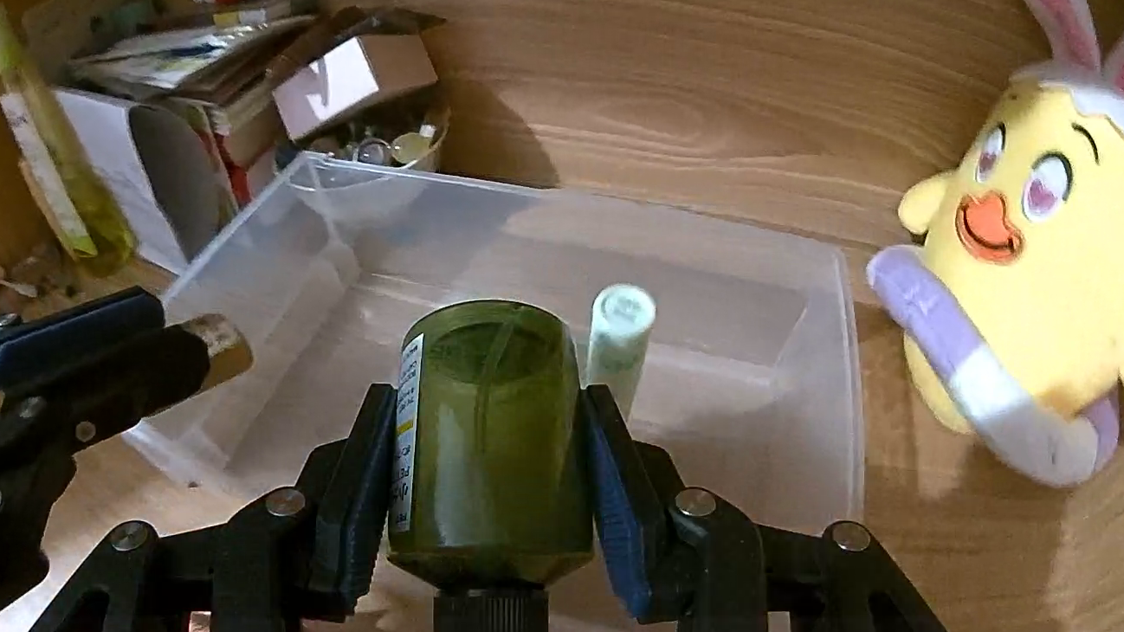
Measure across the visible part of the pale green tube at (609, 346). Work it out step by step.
Physical span ≈ 1.5 cm
Edges: (588, 341), (645, 356)
Apparent span = √((645 − 588)² + (356 − 341)²) = 59 px
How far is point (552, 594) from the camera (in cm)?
17.0
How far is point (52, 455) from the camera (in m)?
0.07
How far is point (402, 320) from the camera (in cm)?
27.6
